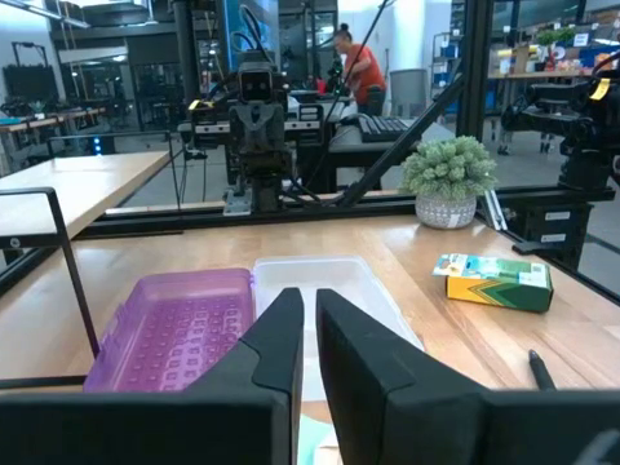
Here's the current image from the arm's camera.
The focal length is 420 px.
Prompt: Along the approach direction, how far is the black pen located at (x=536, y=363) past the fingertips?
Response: Around 7.5 in

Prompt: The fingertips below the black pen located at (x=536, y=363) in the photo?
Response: No

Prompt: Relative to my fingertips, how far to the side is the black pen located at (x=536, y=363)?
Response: Right: 8.2 in

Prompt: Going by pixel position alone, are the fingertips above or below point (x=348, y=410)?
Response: Above

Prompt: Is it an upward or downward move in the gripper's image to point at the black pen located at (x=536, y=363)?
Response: Down

